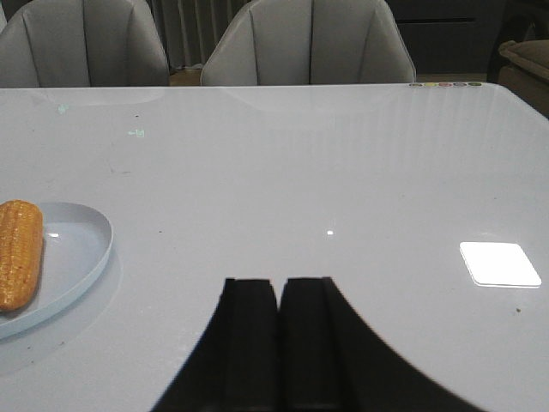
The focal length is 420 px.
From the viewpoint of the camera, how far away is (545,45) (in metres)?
1.384

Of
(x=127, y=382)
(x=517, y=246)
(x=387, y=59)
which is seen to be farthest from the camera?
(x=387, y=59)

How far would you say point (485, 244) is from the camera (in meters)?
0.407

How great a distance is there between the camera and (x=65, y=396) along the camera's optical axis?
0.280 m

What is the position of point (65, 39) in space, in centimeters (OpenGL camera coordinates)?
(-55.3, 42.2, -114.5)

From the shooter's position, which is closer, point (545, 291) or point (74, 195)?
point (545, 291)

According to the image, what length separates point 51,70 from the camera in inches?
45.37

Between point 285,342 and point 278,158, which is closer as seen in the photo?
point 285,342

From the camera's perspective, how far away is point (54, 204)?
45.9 cm

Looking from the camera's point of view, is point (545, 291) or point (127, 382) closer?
point (127, 382)

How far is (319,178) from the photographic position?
529 mm

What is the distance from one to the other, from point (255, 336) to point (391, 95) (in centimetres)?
78.6

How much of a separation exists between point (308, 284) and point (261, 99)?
72.8 cm

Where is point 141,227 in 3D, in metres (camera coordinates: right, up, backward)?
(-0.137, -0.033, -0.446)

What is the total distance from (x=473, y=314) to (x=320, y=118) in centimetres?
44.9

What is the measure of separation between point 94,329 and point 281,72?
2.665 ft

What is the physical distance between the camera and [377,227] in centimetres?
43.4

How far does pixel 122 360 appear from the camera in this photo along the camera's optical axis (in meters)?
0.304

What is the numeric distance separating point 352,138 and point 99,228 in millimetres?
379

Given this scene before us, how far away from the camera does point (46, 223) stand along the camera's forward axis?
1.503 ft

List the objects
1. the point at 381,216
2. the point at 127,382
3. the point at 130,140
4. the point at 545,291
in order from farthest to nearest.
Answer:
the point at 130,140
the point at 381,216
the point at 545,291
the point at 127,382

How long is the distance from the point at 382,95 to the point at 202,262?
22.13 inches

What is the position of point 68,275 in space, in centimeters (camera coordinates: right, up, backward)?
(-18.3, -7.1, -38.4)
